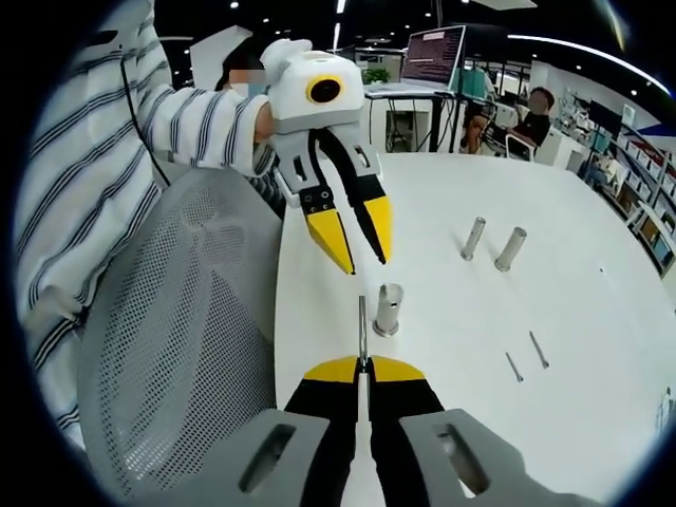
The camera is separated from point 520,362 by 17 cm.
The z-distance from the camera to point 532,264 is 26 cm.
Relative to the camera, point 426,350 sits at a depth of 20 cm.
The depth of point 316,252 is 30 cm.
Of point 476,125 and point 518,213, the one farther from the camera is point 476,125.
